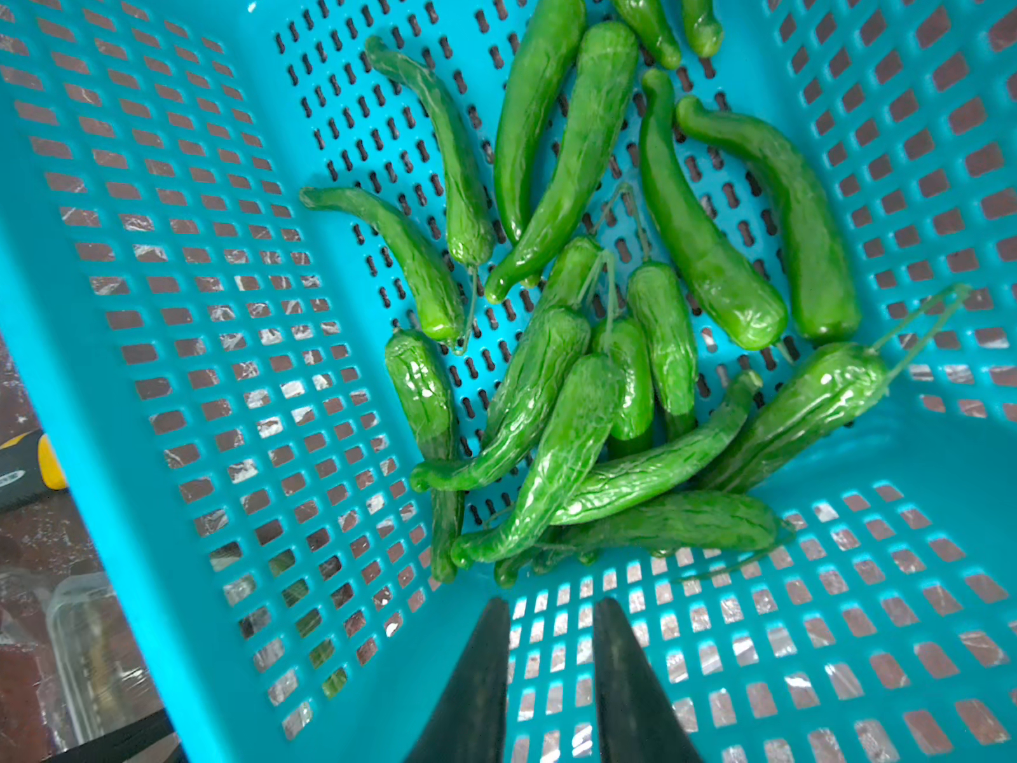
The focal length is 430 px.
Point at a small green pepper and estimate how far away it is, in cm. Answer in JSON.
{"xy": [743, 303], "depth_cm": 15.3}
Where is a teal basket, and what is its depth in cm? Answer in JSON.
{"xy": [955, 621], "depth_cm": 11.1}
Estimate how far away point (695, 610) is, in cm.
15.3
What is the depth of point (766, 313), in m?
0.15
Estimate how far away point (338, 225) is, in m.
0.21
